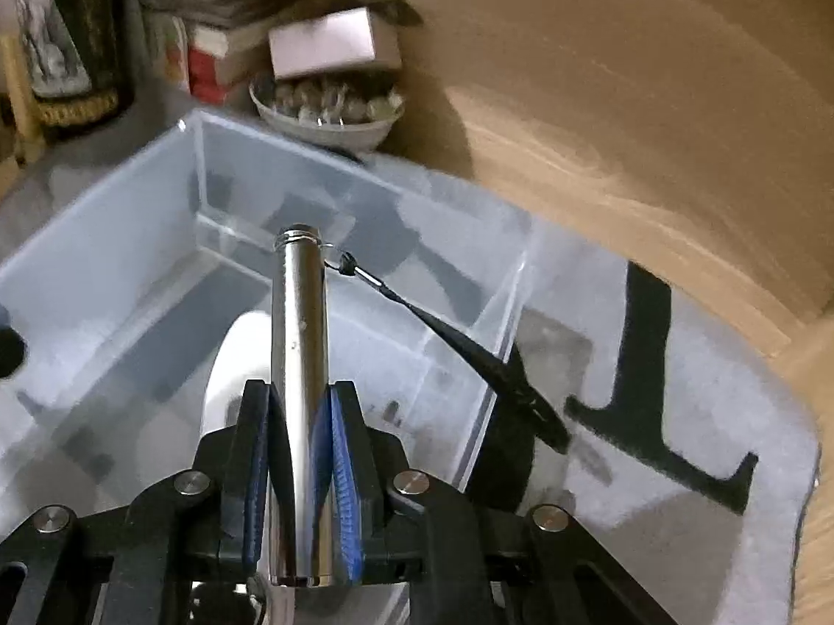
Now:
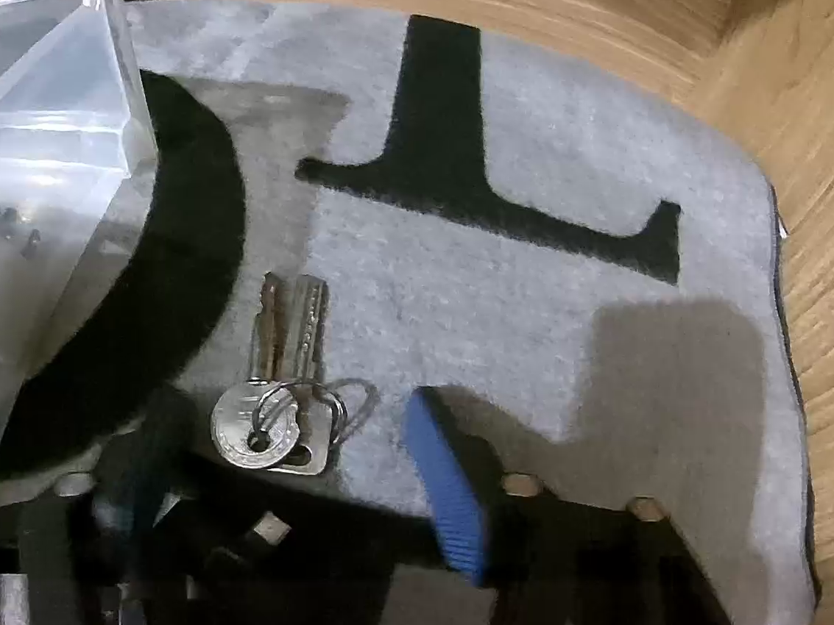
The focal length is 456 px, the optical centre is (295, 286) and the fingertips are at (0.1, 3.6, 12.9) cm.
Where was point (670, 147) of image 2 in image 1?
[766, 414]
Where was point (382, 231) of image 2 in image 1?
[606, 465]
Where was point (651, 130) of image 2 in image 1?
[757, 400]
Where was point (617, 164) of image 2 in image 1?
[731, 424]
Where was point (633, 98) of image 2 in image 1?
[753, 373]
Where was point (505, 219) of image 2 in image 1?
[666, 463]
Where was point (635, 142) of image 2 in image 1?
[746, 408]
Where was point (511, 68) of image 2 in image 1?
[686, 336]
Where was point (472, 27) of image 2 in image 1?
[666, 285]
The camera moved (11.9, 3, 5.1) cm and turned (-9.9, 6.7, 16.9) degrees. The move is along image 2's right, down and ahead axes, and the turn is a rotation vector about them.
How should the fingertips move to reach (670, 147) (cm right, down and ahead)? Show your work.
In image 1: (766, 414)
Lens distortion: too large to triangulate
Depth by eye ~ 16.0 cm
Right of the camera ~ 18.5 cm
Down from the camera ~ -6.9 cm
Offset = (right, down, depth) - fingertips = (18.5, -6.9, 16.0) - (0.1, 3.6, 12.9) = (18.4, -10.5, 3.1) cm
Between the fingers? no
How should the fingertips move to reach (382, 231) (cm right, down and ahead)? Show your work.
In image 1: (606, 465)
Lens distortion: too large to triangulate
Depth by eye ~ 15.1 cm
Right of the camera = (x - centre x) * depth / focal length = (382 - 295) * 15.1 / 456 = 2.9 cm
Down from the camera = (y - centre y) * depth / focal length = (231 - 286) * 15.1 / 456 = -1.8 cm
Offset = (right, down, depth) - fingertips = (2.9, -1.8, 15.1) - (0.1, 3.6, 12.9) = (2.8, -5.4, 2.2) cm
Between the fingers? no
